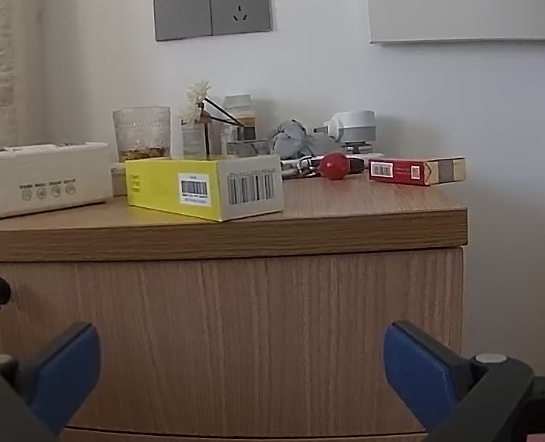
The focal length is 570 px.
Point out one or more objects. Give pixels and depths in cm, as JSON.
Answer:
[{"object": "red ball", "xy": [338, 165], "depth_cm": 59.9}, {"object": "white tissue pack", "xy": [33, 180], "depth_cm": 46.8}, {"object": "red box", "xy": [415, 170], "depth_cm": 49.8}, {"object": "yellow box", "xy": [206, 188], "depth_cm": 38.0}, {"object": "wooden nightstand", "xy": [218, 326], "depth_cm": 40.0}]

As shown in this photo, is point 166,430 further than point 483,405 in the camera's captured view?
Yes

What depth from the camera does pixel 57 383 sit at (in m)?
0.106

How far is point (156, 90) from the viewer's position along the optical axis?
0.826 metres

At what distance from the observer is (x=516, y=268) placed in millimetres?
841

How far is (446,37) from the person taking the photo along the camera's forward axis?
768mm

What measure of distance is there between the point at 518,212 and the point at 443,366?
803mm

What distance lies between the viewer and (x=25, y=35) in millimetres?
760

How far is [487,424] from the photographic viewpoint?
73 mm

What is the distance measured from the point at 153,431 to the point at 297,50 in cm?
57.8

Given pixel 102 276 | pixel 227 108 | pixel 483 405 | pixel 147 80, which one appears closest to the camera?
pixel 483 405

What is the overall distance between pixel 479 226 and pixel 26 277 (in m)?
0.659

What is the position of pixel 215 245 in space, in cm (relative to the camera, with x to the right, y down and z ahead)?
(-3.8, 1.6, 38.1)

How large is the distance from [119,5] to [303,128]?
348mm

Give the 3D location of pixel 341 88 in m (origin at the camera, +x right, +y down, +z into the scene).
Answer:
(0.101, -0.192, 0.811)

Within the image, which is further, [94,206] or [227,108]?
[227,108]

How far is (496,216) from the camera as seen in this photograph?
83.0 cm

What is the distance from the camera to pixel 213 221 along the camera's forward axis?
0.379 m
